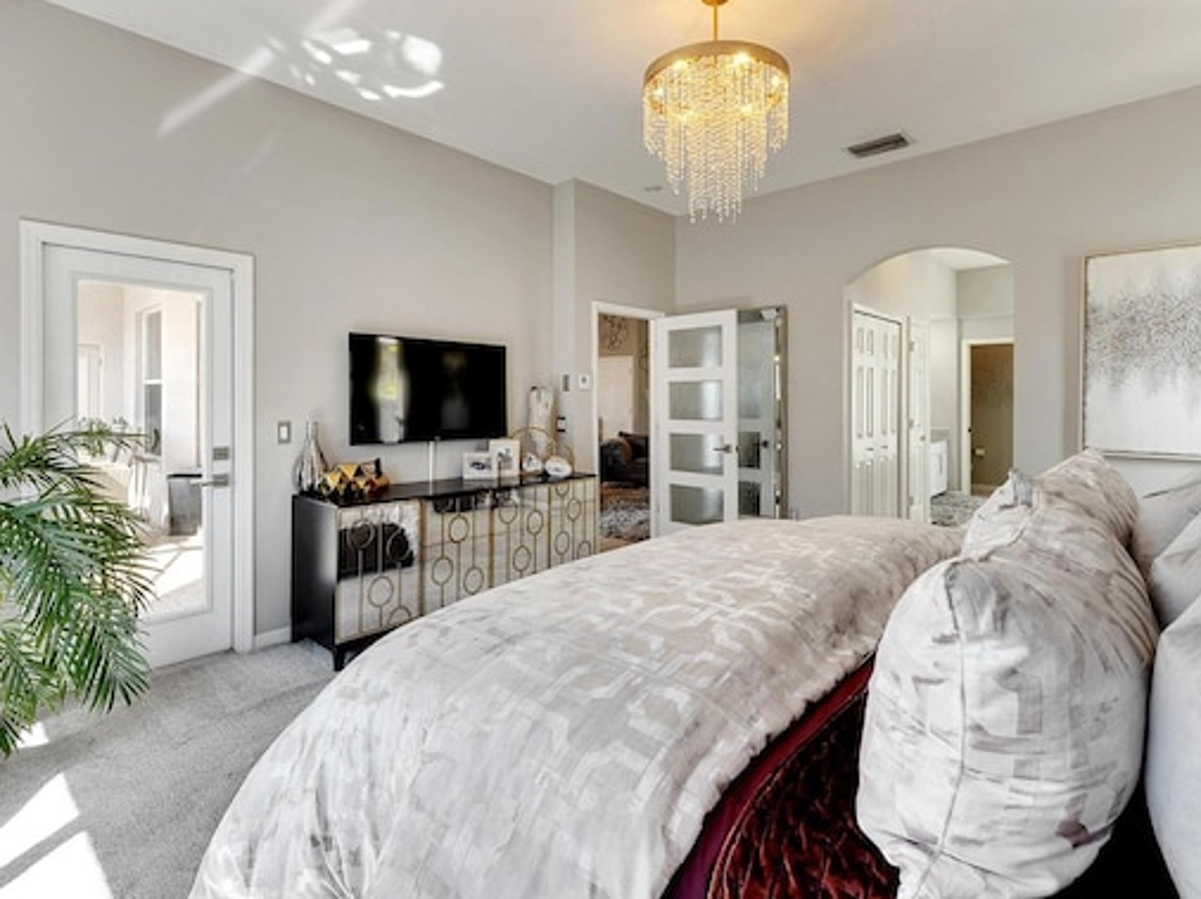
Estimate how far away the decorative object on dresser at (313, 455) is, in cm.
333.8
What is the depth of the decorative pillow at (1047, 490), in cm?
142.2
